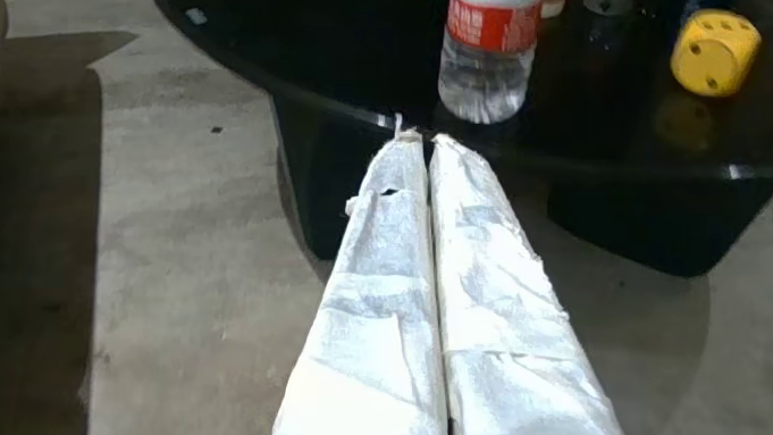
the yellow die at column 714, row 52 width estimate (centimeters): 5.8
